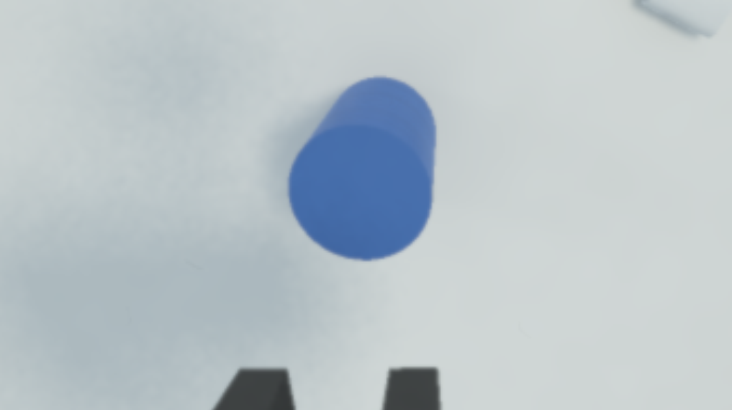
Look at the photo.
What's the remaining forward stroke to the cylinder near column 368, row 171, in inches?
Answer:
Still 2.4 in.
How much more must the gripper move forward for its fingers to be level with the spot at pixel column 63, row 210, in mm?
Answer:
117 mm.
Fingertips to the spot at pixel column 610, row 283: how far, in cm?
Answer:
That's about 15.1 cm.
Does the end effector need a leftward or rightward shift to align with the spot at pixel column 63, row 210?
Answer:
Hmm, left.
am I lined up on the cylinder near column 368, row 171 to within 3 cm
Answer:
yes
